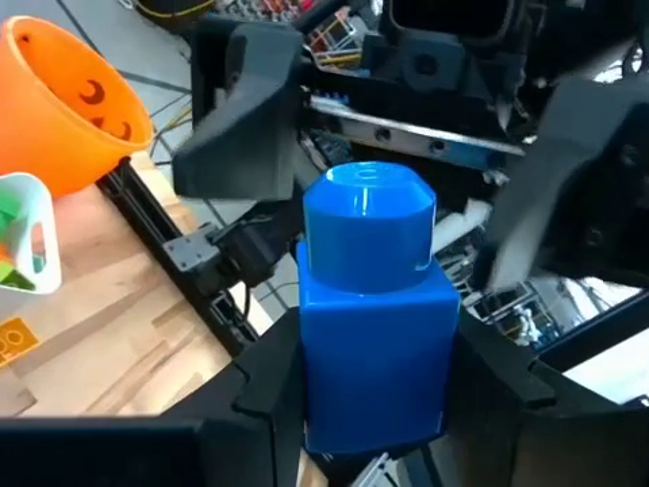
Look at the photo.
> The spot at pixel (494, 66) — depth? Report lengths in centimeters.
~15.2 cm
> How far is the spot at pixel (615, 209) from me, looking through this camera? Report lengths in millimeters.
~122 mm
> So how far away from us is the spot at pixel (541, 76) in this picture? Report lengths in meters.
~0.192 m
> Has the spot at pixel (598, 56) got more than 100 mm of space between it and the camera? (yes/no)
yes
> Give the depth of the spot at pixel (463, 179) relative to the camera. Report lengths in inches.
~6.2 in
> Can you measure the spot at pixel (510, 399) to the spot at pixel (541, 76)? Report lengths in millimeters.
~175 mm
